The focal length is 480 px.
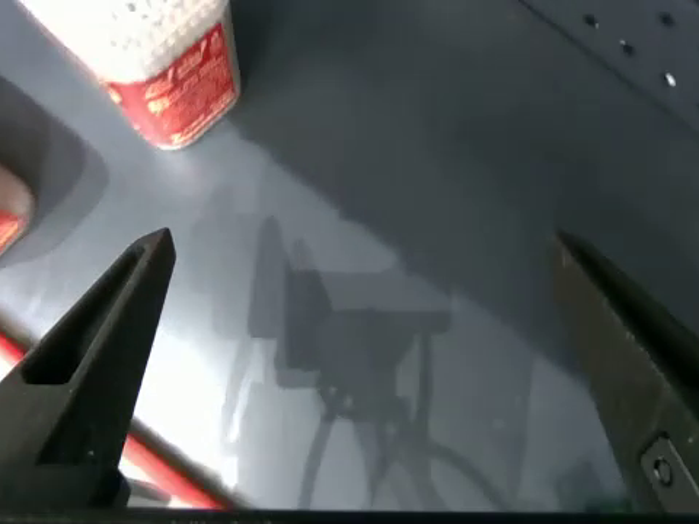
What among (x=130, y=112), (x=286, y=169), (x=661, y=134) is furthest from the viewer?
(x=661, y=134)

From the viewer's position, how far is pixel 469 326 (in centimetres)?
23.3

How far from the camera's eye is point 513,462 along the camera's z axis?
22.6cm

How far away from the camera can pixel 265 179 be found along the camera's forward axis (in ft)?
0.744

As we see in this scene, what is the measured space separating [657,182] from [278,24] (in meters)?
0.215

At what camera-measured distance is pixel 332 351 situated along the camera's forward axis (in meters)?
0.219

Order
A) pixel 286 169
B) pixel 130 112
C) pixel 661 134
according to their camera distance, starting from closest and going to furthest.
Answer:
pixel 130 112, pixel 286 169, pixel 661 134

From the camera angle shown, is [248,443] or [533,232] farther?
[533,232]

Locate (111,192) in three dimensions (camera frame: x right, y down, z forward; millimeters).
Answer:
(-110, -32, 214)

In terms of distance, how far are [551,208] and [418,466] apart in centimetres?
14.3

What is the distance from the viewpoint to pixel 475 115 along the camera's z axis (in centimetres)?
25.2

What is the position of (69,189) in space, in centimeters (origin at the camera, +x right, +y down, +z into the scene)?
(-13.0, -3.3, 21.3)

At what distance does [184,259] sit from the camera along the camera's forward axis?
0.704 feet

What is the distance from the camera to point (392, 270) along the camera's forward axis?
23.1cm

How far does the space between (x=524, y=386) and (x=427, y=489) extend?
0.066 meters

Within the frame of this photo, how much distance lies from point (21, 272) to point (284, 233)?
0.120 metres

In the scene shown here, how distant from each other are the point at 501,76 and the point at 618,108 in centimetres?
6.7

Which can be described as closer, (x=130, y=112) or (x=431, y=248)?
(x=130, y=112)

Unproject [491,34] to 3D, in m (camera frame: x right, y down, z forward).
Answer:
(0.075, -0.122, 0.262)

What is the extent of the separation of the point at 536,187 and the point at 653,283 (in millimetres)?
77

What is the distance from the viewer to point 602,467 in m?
0.234

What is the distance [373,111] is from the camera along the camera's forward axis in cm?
24.3
